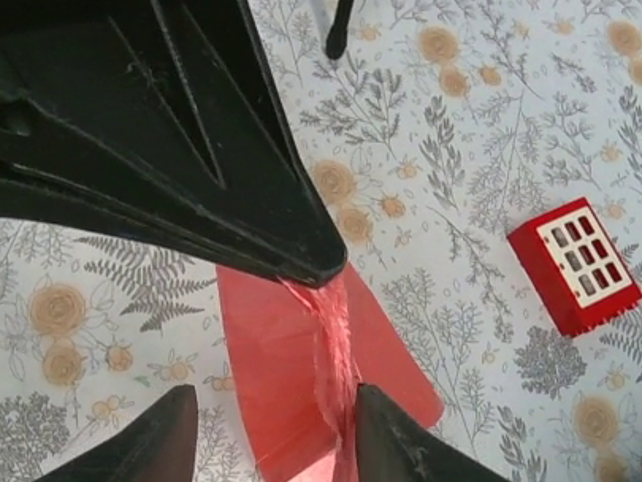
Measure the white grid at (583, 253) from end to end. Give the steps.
True size: about 7.5 cm
Opposite edges: (562, 215), (608, 297)
Size in the image = sqrt((608 - 562)^2 + (297 - 215)^2) = 94 px
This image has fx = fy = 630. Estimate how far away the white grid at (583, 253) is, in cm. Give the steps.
Distance from the camera = focal length * true size / size in the image = 630 * 7.5 / 94 = 50.3 cm
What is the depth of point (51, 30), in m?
0.124
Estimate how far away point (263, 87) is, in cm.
14.4
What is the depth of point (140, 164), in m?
0.121
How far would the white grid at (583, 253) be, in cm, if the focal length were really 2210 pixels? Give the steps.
Distance from the camera = focal length * true size / size in the image = 2210 * 7.5 / 94 = 176.3 cm
